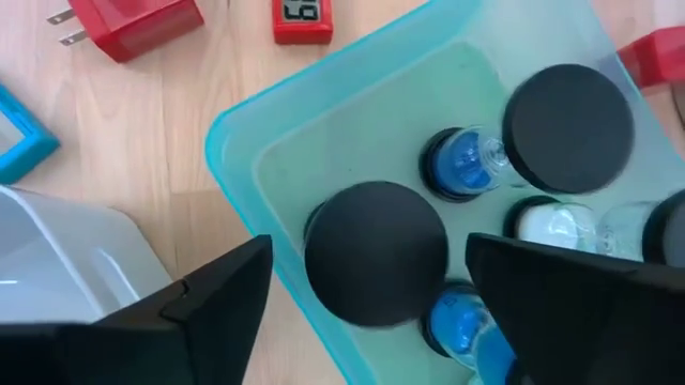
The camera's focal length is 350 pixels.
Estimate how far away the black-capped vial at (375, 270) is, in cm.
10.9
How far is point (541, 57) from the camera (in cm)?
23.1
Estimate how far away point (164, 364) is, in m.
0.05
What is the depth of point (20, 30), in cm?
19.5
